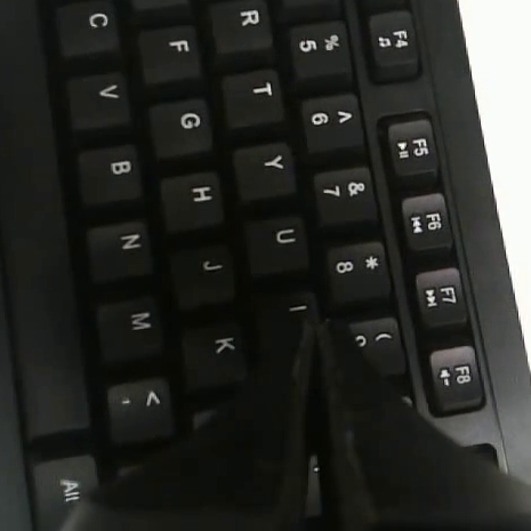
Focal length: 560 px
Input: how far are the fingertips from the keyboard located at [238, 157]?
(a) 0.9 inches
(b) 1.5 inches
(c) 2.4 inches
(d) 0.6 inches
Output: c
